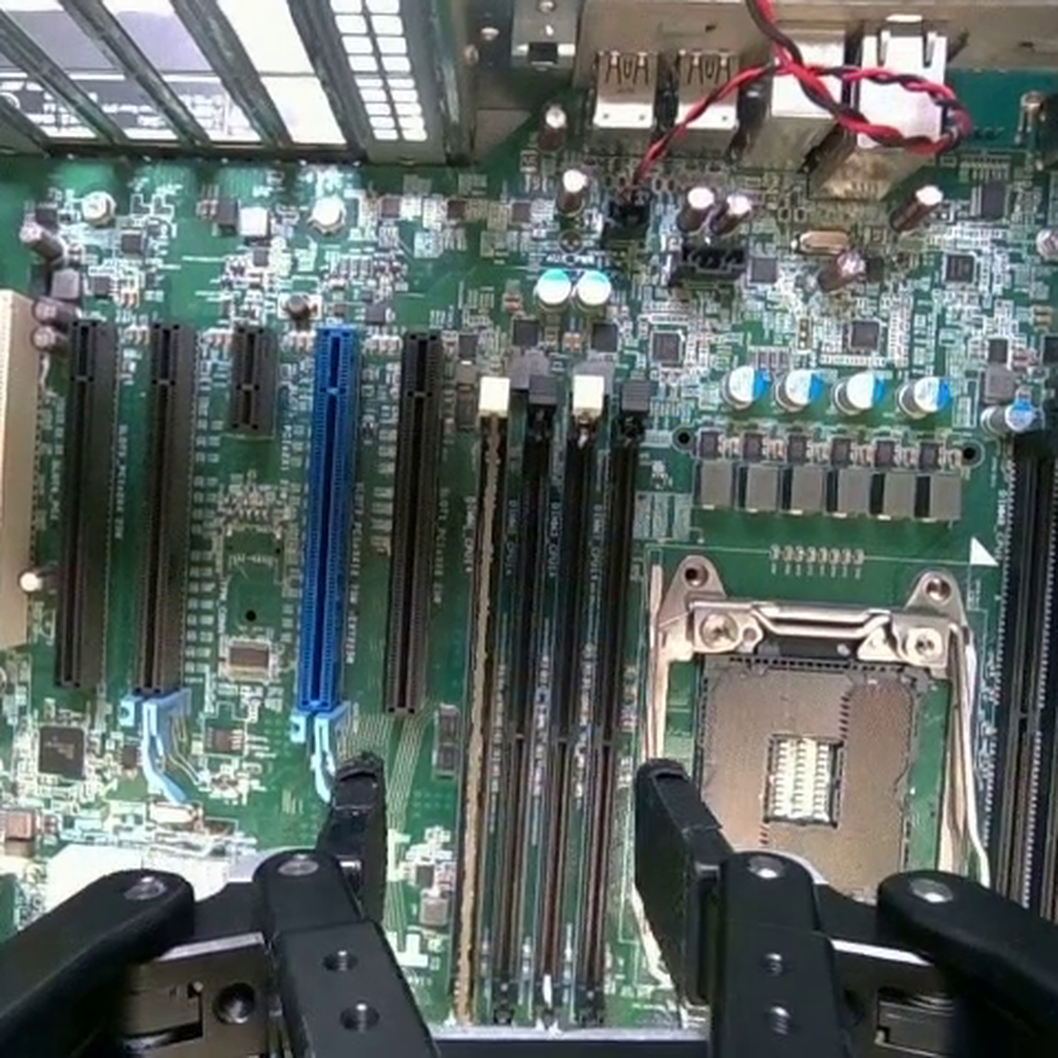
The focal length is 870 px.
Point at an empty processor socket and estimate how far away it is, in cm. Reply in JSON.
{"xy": [810, 761], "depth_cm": 20.3}
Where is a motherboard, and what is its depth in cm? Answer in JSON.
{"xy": [265, 441], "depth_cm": 21.3}
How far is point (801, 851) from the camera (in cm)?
20.3
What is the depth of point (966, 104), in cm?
19.1
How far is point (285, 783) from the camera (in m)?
0.214
